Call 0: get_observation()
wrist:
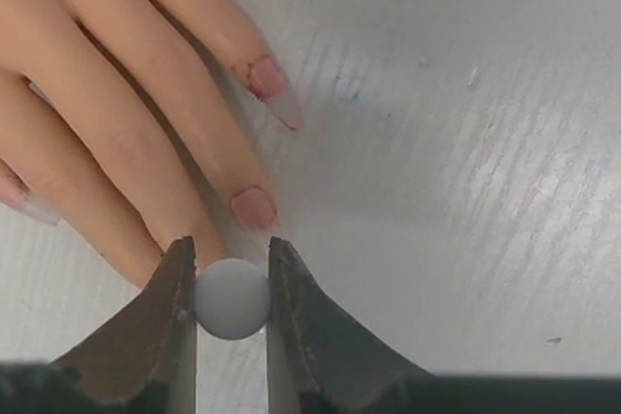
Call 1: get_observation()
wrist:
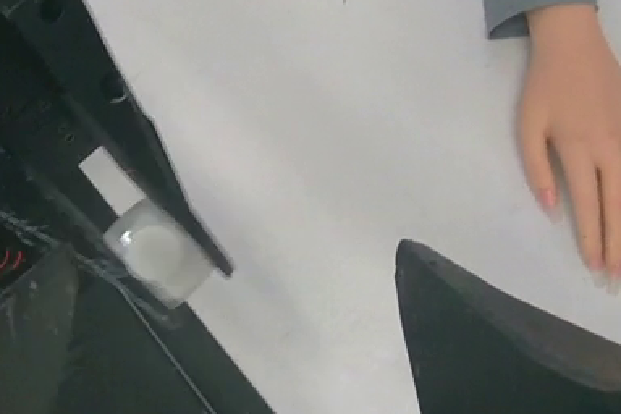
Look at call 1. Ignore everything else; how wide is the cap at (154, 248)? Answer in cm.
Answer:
roughly 2.2 centimetres
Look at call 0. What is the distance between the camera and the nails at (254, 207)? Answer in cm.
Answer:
roughly 15.8 centimetres
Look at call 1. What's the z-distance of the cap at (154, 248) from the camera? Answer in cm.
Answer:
roughly 20.7 centimetres
